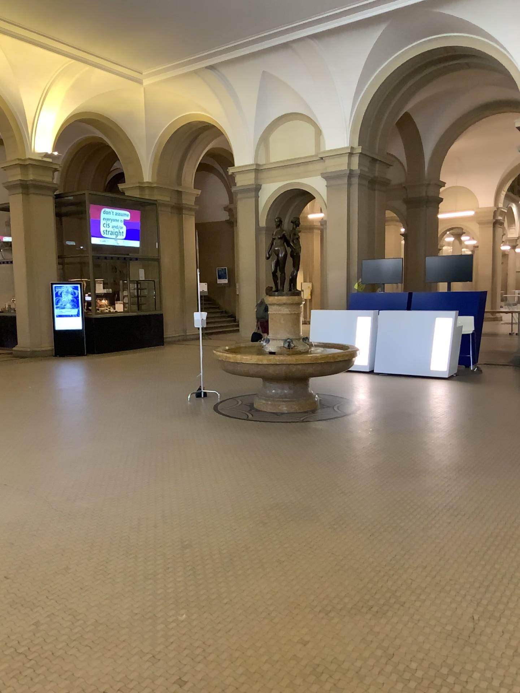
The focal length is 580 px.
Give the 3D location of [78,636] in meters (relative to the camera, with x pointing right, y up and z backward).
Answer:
(-0.83, -1.37, -2.66)

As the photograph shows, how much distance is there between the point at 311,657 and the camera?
2.48 m

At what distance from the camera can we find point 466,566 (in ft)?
10.6

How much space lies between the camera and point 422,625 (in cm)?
269

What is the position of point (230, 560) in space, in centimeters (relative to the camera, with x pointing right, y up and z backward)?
(-17, -130, -337)

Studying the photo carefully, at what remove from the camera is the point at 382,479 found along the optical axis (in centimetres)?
468

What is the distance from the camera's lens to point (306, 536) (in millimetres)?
3682

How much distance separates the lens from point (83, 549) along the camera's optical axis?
353cm

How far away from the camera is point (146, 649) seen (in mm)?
2551

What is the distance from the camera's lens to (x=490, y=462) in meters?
4.96

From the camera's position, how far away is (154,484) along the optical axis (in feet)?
15.2

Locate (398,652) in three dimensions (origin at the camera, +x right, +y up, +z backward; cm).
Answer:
(61, -137, -251)

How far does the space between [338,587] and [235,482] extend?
177cm

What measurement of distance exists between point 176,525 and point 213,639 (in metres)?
1.31
